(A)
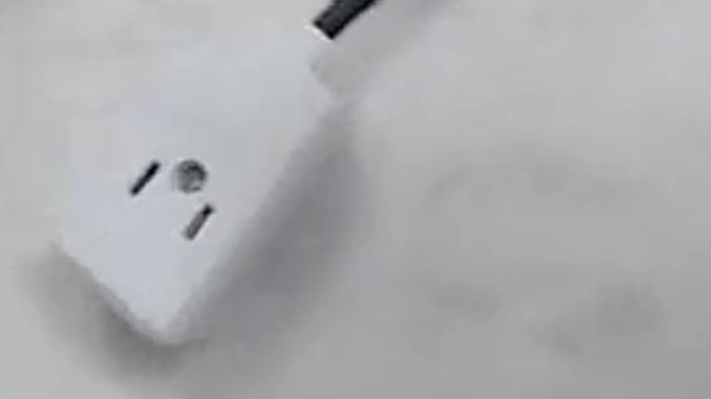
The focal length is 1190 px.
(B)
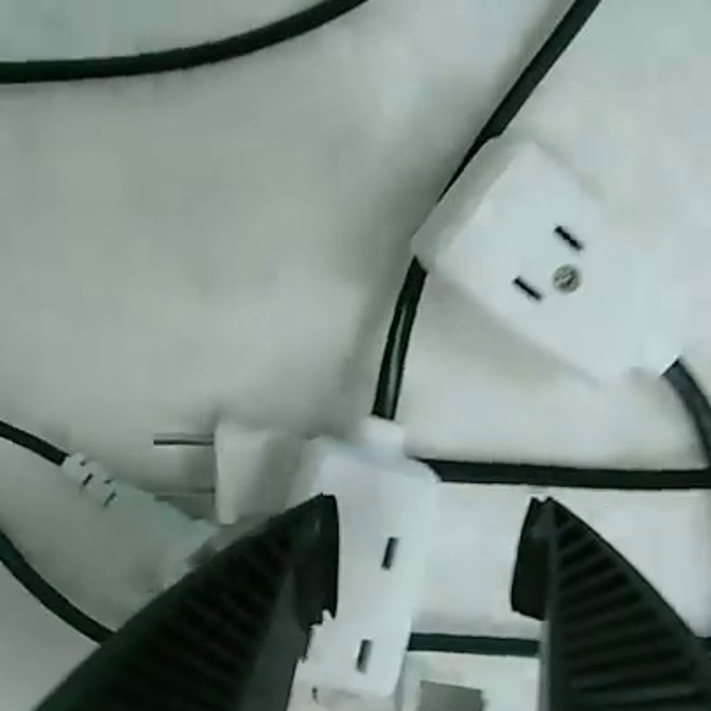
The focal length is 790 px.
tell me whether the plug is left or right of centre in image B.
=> right
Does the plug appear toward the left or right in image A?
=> left
